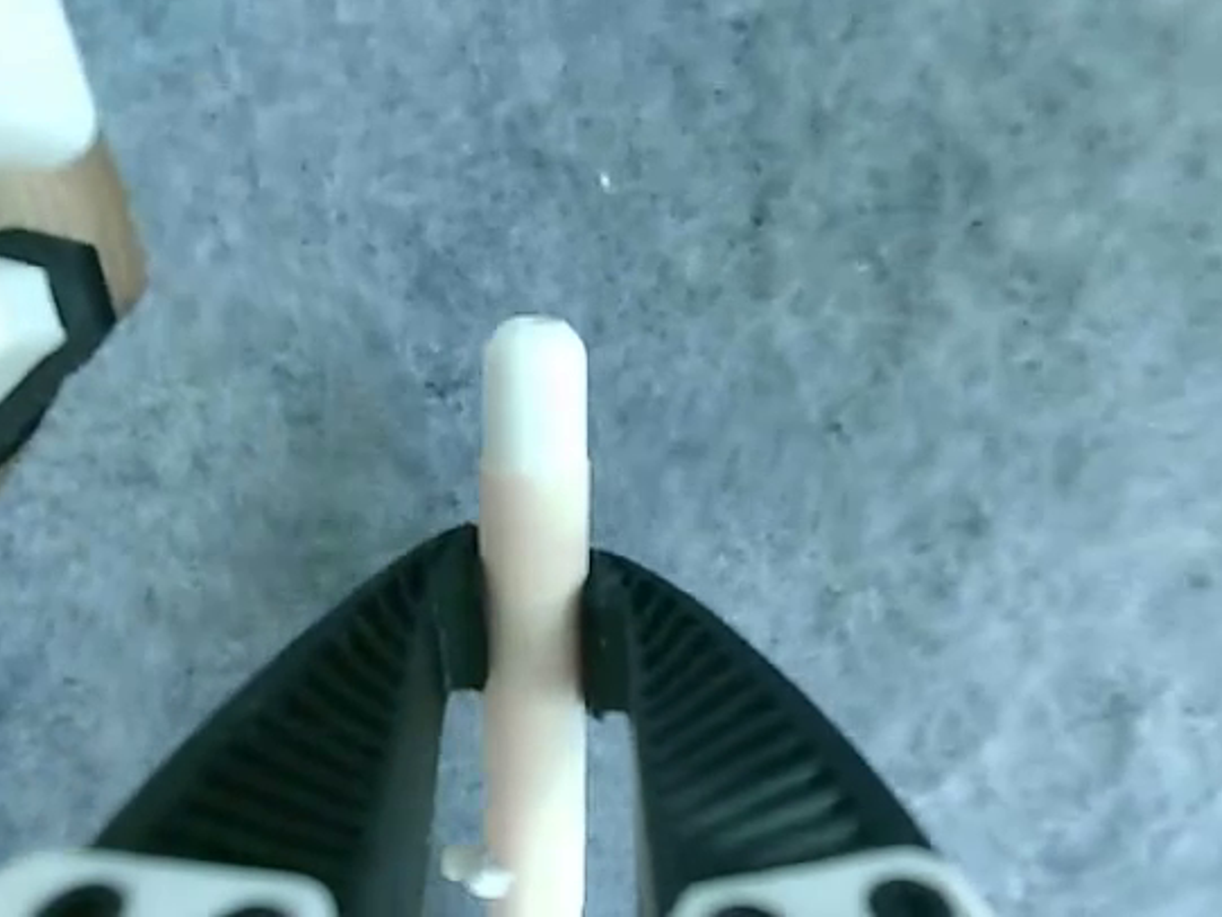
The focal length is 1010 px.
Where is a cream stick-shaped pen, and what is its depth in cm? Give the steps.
Location: (536, 373)
Edges: (489, 616), (577, 616)
Size in pixels = 577 - 489 = 88 px
True size ≈ 1.0 cm
Depth = focal length · true size / size in pixels = 1010 · 1.0 / 88 = 11.5 cm
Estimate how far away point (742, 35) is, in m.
0.130
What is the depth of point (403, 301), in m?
0.132
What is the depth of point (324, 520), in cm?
13.4
